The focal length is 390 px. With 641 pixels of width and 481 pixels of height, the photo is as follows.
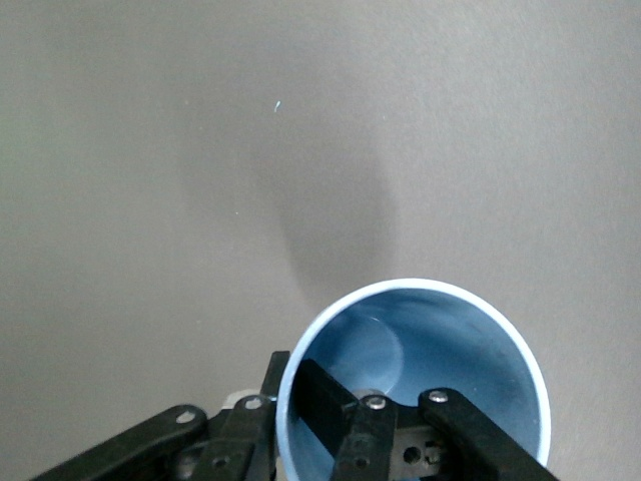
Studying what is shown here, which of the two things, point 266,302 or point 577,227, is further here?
point 266,302

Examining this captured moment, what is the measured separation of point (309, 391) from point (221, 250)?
183 mm

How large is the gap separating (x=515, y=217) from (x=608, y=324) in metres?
0.08

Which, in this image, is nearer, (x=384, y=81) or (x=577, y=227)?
(x=577, y=227)

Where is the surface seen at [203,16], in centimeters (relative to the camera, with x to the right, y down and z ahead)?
(-9.2, -17.4, 29.4)

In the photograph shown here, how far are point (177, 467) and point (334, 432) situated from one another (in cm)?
4.7

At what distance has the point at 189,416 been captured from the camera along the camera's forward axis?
0.11 metres

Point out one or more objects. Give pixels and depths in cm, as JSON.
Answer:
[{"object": "cup", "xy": [441, 341], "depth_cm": 17.2}]

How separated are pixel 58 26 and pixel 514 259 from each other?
40.5cm

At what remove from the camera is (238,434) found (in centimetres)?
9.9

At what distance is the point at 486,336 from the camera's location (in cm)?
14.5

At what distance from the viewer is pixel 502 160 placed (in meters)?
0.24

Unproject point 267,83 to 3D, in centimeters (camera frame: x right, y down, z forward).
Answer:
(-4.1, -11.7, 28.2)

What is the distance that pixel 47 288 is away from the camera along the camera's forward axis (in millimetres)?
332

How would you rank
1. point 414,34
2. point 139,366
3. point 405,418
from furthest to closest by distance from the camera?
point 139,366, point 414,34, point 405,418

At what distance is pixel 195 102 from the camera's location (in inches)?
11.67

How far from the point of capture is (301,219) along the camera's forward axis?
276 mm

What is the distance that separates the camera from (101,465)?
0.09 meters
